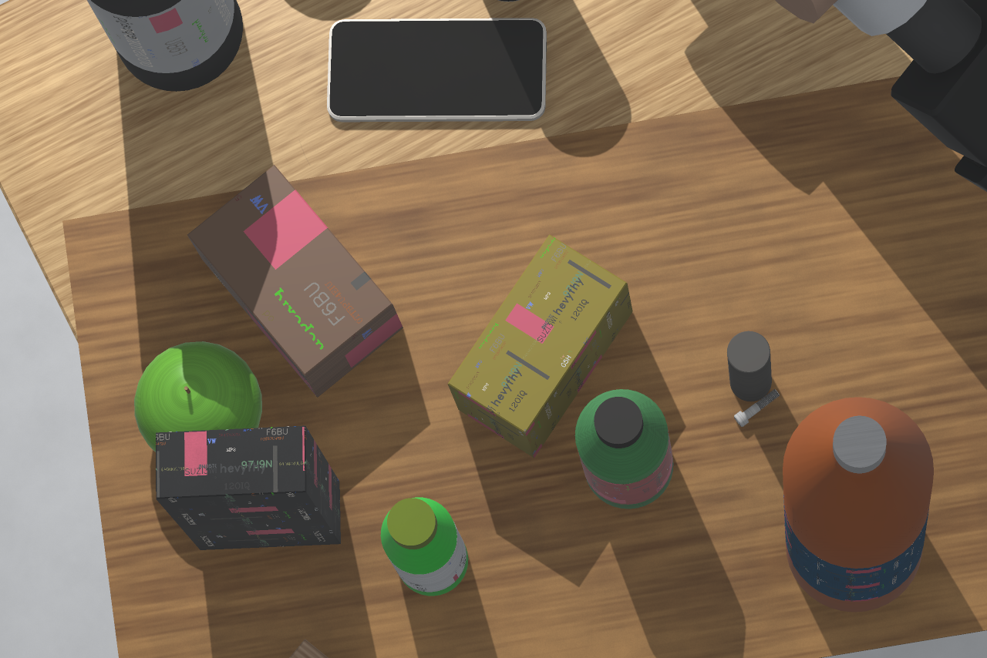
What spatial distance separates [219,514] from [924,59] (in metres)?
0.53

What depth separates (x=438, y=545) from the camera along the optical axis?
7.538 ft

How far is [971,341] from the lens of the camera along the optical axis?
7.901 feet

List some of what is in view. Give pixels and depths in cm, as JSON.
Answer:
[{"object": "bolt", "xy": [755, 408], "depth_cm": 240.2}]

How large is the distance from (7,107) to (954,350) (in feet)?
2.16

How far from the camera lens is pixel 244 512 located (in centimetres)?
230.2

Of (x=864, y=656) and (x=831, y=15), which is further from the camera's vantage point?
(x=864, y=656)

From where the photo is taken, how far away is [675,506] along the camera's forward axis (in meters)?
2.40

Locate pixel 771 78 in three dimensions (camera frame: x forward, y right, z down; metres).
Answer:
(2.466, 0.186, -0.168)

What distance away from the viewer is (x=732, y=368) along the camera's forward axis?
2341mm

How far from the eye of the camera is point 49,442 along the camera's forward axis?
10.732ft

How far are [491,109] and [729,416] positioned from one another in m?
0.26

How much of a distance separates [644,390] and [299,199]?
0.844 ft

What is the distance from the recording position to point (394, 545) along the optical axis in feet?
7.54

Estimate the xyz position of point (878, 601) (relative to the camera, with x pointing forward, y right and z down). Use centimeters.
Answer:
(234.6, 24.5, 17.3)

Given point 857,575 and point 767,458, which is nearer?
point 857,575

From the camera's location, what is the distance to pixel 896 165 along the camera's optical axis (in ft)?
8.01

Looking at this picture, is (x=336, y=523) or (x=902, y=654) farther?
(x=902, y=654)
